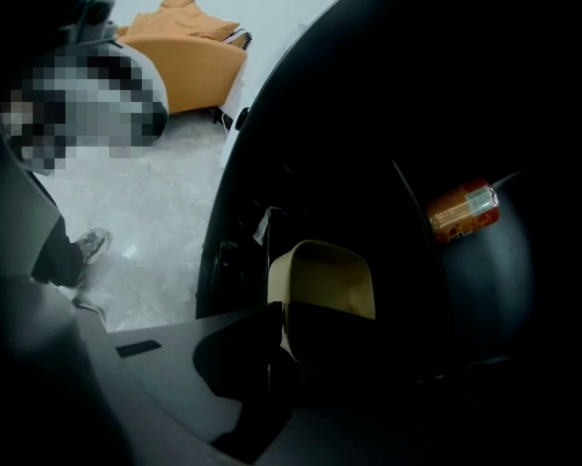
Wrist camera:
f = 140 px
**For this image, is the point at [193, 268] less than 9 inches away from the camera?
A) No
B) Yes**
A

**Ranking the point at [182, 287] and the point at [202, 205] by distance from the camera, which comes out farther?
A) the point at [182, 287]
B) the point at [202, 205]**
B

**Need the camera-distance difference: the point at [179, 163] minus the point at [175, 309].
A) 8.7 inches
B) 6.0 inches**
B

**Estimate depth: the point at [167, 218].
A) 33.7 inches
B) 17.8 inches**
B

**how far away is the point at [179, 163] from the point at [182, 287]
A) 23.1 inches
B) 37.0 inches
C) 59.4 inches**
A

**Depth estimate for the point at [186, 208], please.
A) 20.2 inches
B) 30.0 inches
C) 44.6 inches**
A

